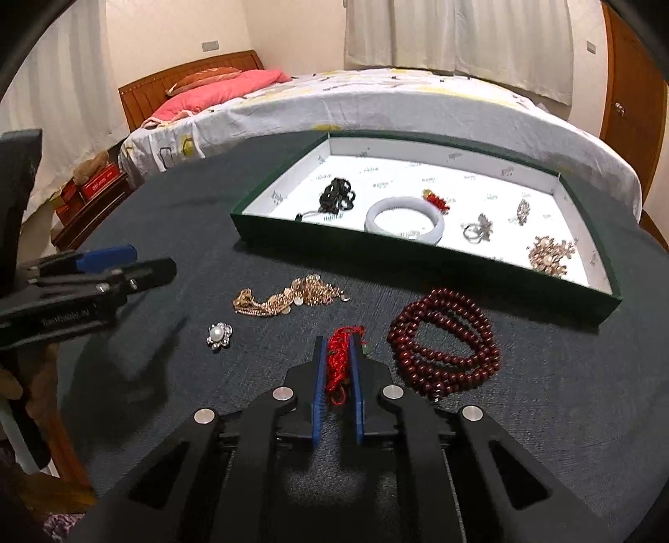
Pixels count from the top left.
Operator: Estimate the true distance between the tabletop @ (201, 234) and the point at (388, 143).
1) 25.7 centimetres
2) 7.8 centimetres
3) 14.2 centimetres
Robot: 1
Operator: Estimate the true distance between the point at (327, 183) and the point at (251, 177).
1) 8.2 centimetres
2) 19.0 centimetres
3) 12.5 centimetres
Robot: 3
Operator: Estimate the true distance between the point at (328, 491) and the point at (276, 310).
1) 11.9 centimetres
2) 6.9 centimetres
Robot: 1
